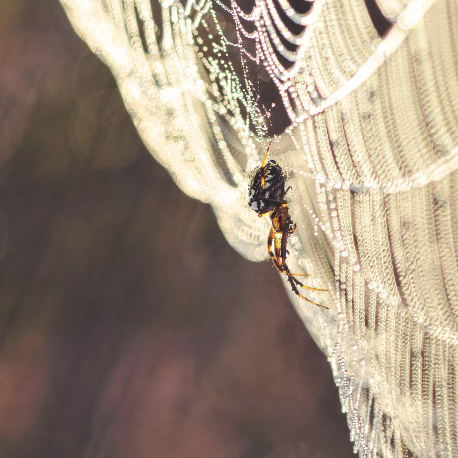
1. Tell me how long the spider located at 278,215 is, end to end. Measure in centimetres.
~1.9 cm.
